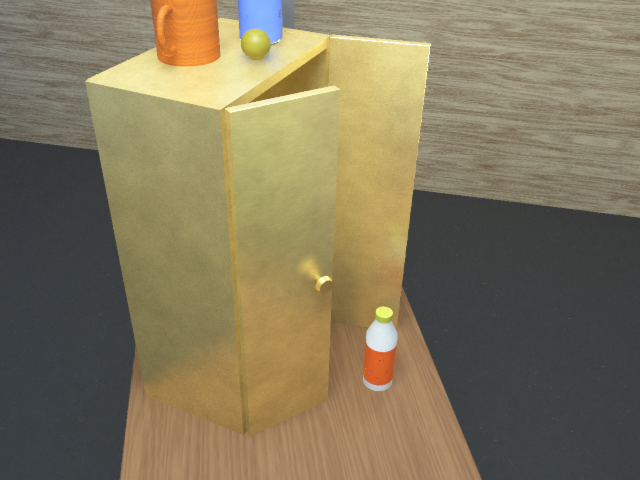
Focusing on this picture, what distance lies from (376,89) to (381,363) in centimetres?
48.2

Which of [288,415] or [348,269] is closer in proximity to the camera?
[288,415]

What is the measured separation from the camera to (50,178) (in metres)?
3.752

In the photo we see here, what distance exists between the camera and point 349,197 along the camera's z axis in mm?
1178

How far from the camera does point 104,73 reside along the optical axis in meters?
0.868

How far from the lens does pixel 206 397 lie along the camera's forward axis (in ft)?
3.615

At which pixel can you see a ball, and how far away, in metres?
(255,44), 0.896 metres

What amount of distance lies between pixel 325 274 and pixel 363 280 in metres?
0.284

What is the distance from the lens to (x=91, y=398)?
2.398m

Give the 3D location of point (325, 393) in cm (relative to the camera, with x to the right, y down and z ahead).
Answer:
(1.0, 27.7, 116.4)

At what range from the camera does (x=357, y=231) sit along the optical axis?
3.988ft

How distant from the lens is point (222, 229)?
0.877 m

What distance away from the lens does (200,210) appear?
2.875ft

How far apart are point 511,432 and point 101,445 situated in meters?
1.444

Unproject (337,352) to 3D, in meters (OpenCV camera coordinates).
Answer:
(0.035, 0.224, 1.285)

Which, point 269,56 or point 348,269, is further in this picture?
point 348,269

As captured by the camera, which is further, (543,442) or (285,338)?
(543,442)

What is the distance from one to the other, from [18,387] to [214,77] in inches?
79.36
